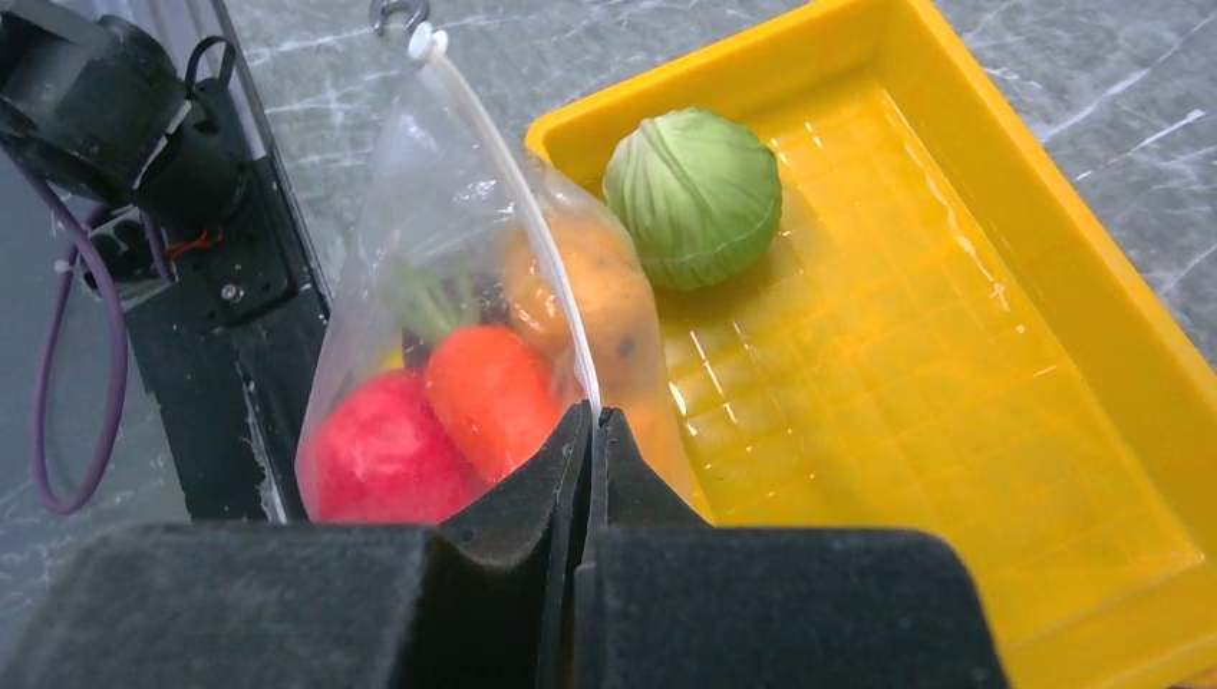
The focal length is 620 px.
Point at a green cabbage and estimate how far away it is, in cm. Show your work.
Location: (693, 195)
Edge pixels: (655, 117), (743, 271)
Size in the image = sqrt((743 - 655)^2 + (271 - 117)^2) = 177 px
Physical size: about 9.3 cm
Distance = focal length * physical size / size in the image = 620 * 9.3 / 177 = 32.6 cm
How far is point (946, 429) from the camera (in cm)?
34.3
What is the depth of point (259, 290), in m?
0.41
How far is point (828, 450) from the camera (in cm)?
34.7
